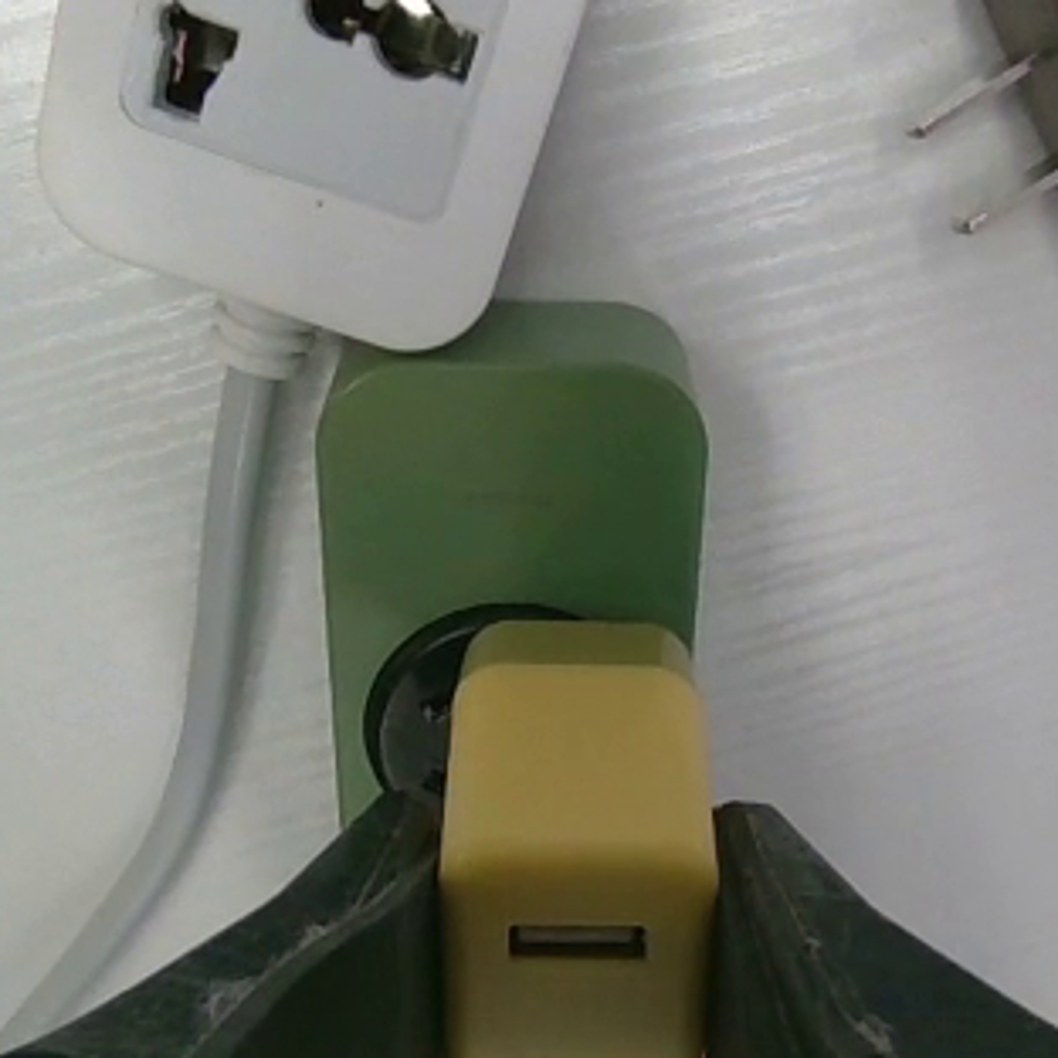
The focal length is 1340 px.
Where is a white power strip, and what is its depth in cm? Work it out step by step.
Location: (317, 45)
Endpoints: (58, 20), (549, 106)
Size in the image = √((549 − 58)² + (106 − 20)²) = 498 px
Real size ≈ 4.8 cm
Distance from the camera = focal length × real size ÷ size in the image = 1340 × 4.8 ÷ 498 = 12.9 cm
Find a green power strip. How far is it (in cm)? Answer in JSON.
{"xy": [513, 469], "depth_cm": 15.1}
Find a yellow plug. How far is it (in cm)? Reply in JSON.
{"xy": [581, 866], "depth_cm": 12.1}
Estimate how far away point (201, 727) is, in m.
0.19
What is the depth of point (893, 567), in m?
0.19
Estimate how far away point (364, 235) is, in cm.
13.7
